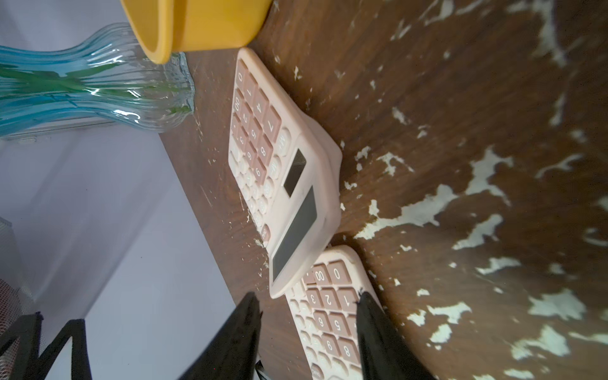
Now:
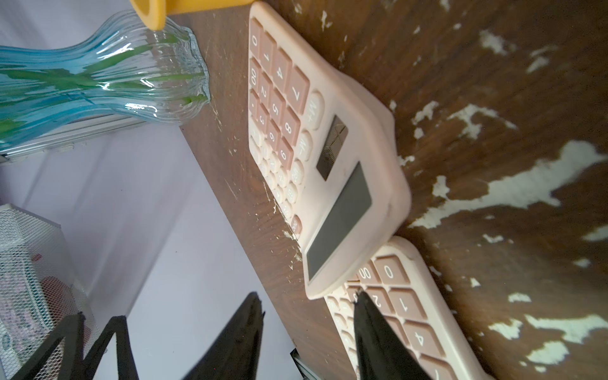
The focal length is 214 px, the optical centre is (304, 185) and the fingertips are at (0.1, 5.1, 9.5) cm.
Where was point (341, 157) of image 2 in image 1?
[301, 181]
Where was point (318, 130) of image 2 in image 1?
[286, 157]
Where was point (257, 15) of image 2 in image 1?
[243, 58]
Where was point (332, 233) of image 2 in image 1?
[291, 240]
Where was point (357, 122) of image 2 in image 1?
[311, 157]
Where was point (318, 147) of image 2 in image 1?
[285, 170]
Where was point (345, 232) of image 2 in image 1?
[301, 238]
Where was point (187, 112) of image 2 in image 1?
[170, 122]
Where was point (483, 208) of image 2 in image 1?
[399, 225]
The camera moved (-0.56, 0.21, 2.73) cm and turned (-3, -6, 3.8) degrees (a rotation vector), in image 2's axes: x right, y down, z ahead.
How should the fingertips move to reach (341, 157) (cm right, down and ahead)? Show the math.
Match in image 1: (301, 181)
Lens distortion: small
With the camera's turn undone = (301, 181) rotated by (3, 6, -3.8) degrees = (323, 169)
Parallax in x = 323 − 341 = -18 px
Pixels from centre = 323 − 304 = 19 px
Depth = (focal length × move right − pixels from centre × move ahead) / parallax = (214 × (-0.56) − 19 × 2.73) / (-18) = (-119.84 − 51.87) / (-18) = -171.71 / (-18) = 9.5 cm
Right of the camera = (x − centre x) × depth / focal length = (341 − 304) × 9.5 / 214 = 1.6 cm
Down from the camera = (y − centre y) × depth / focal length = (157 − 185) × 9.5 / 214 = -1.2 cm
Offset = (right, down, depth) − fingertips = (1.6, -1.2, 9.5) − (0.1, 5.1, 9.5) = (1.5, -6.3, 0.0) cm
Between the fingers? no
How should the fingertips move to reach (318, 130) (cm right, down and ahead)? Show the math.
Match in image 1: (286, 157)
Lens distortion: small, but non-square pixels can throw off triangulation
Depth ≈ 10.3 cm
Right of the camera = (x − centre x) × depth / focal length = (318 − 304) × 10.3 / 214 = 0.7 cm
Down from the camera = (y − centre y) × depth / focal length = (130 − 185) × 10.3 / 214 = -2.6 cm
Offset = (right, down, depth) − fingertips = (0.7, -2.6, 10.3) − (0.1, 5.1, 9.5) = (0.6, -7.7, 0.8) cm
Between the fingers? no
